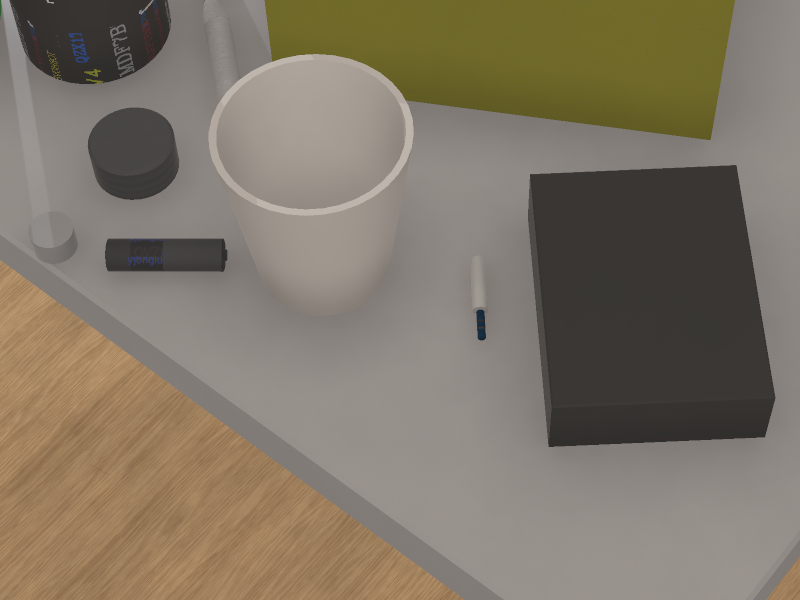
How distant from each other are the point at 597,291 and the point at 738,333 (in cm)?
5.9

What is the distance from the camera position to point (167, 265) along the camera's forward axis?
2.689 feet

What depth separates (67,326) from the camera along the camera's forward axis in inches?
66.82

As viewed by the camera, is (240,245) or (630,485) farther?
(240,245)

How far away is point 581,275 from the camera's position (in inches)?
30.82

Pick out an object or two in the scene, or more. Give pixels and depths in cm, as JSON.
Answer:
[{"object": "cylinder", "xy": [133, 153], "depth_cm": 83.9}, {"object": "box", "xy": [647, 307], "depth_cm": 77.4}]

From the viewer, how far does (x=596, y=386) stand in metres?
0.75

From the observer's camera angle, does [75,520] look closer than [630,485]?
No

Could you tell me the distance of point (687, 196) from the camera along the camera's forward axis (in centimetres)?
80.3

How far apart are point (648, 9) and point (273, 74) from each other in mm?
158

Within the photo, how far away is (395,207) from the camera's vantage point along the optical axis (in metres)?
0.77

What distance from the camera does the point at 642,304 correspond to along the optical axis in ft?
2.54

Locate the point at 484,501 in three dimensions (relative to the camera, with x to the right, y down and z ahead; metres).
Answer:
(0.034, 0.080, 0.764)

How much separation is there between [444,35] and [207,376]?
0.593 ft

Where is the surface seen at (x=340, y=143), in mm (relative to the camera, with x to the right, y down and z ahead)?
(-25, -66, 809)

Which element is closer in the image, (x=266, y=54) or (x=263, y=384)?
(x=263, y=384)

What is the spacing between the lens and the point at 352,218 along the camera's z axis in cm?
74.3

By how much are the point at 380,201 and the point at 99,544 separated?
0.90 meters
